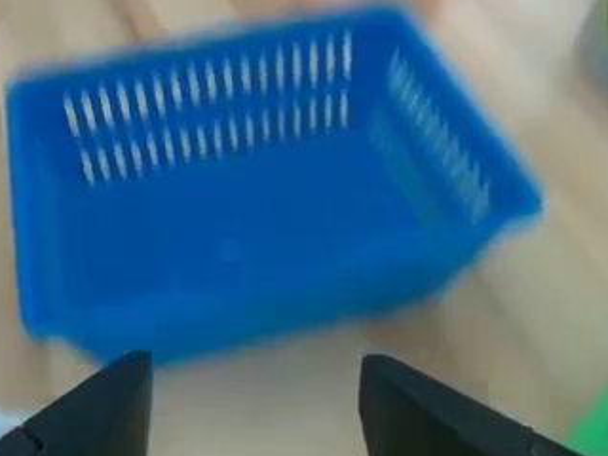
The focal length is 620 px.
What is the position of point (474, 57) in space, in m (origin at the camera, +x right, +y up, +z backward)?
(0.081, 0.083, -0.325)

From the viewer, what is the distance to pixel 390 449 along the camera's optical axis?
9.2 centimetres

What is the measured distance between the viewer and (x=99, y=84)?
8.95 inches

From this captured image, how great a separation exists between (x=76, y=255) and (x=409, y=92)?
5.63 inches

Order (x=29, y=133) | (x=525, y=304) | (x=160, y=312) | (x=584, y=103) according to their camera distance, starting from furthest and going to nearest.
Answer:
(x=584, y=103) > (x=525, y=304) > (x=29, y=133) > (x=160, y=312)

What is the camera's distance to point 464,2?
35.4cm

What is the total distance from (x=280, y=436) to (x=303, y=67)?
0.471 ft

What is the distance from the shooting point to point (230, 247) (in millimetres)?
244

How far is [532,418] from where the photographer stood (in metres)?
0.210

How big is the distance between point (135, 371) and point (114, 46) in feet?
0.891

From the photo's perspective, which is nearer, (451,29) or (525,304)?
(525,304)

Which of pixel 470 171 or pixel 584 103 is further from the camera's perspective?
pixel 584 103

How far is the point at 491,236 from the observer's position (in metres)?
0.191

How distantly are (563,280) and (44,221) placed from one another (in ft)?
0.619

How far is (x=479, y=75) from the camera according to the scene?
1.041ft

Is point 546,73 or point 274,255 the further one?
point 546,73

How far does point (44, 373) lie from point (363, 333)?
0.116 m

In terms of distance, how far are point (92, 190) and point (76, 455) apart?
204 millimetres

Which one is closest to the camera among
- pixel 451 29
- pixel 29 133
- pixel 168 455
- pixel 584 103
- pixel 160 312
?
pixel 160 312

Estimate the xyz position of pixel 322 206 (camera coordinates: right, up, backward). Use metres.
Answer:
(0.006, 0.009, -0.258)

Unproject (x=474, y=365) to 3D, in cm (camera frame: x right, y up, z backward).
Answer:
(5.7, -4.8, -22.1)

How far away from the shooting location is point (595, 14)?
312 millimetres

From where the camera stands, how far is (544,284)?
0.244 m
